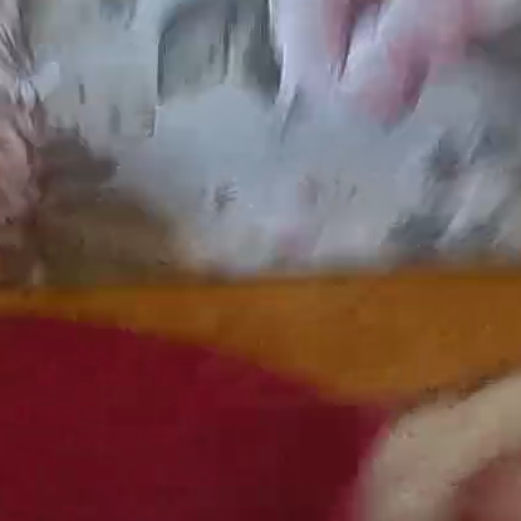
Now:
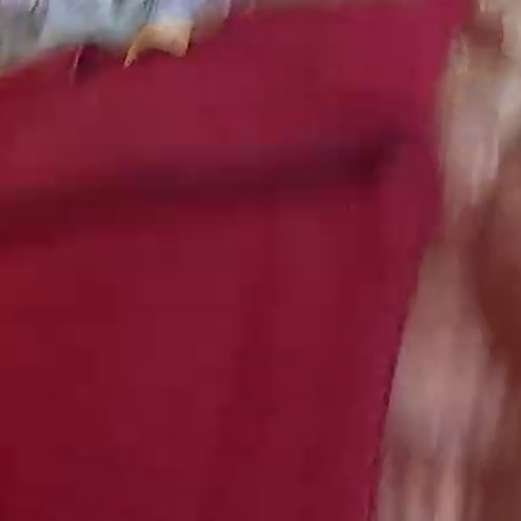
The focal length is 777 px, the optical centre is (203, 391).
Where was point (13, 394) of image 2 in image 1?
out of view
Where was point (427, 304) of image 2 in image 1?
out of view
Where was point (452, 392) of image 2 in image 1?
out of view
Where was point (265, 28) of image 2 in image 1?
[21, 421]
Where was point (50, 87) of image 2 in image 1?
out of view
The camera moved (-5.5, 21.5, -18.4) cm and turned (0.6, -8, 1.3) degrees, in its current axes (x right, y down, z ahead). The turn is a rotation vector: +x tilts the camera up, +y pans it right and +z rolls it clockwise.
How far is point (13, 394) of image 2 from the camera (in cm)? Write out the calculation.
Match in image 1: out of view, so can't triangulate
Depth by eye ≈ 27.0 cm
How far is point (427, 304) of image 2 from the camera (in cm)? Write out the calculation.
Match in image 1: out of view, so can't triangulate
Depth by eye ≈ 23.2 cm
